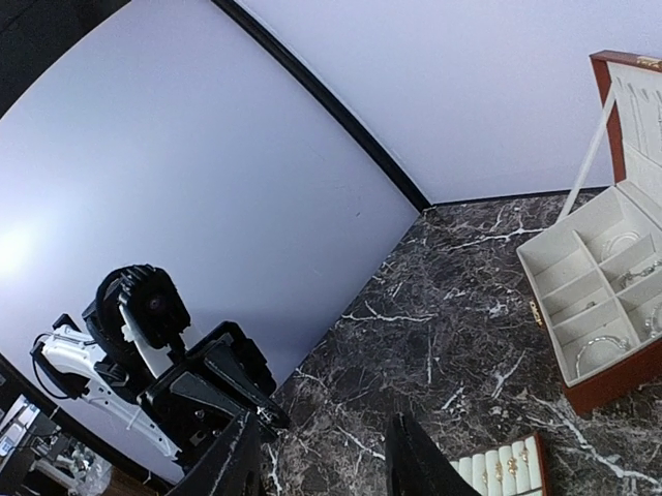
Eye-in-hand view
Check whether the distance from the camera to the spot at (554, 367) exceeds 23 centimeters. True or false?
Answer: True.
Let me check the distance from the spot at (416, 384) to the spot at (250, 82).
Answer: Around 73.1 centimeters.
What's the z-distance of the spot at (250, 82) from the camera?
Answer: Depth: 77.2 centimeters.
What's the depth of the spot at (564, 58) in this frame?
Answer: 35.0 centimeters from the camera.
